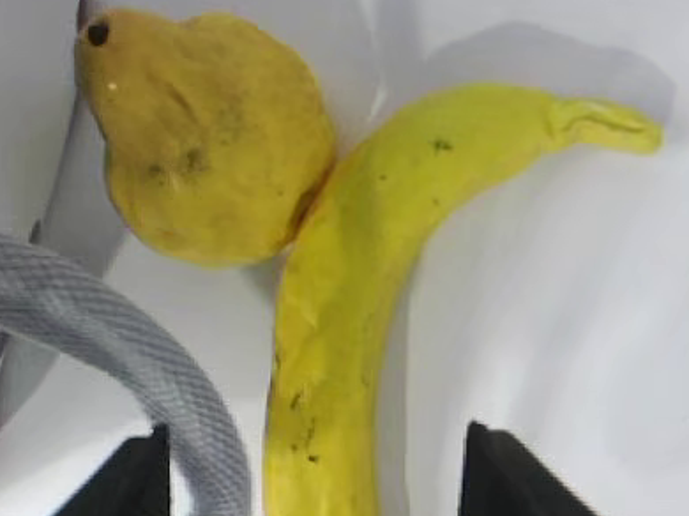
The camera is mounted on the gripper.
Question: Ranked by vertical place in the image, with rank 1 nearest the top edge, which of the pear at [212, 136] or the banana at [341, 414] has the lower-numbered rank?
Answer: the pear

Question: If you faced the camera, which of your ears, left or right, would be nearer to the pear at [212, 136]?
Answer: right

Question: Is the banana at [341, 414]'s pixel column index in the image lower than the pear at [212, 136]'s?
Answer: no

Question: Once the picture is rotated 180 degrees, which would have the smaller top-origin y pixel value, the banana at [341, 414] or the pear at [212, 136]?
Answer: the banana

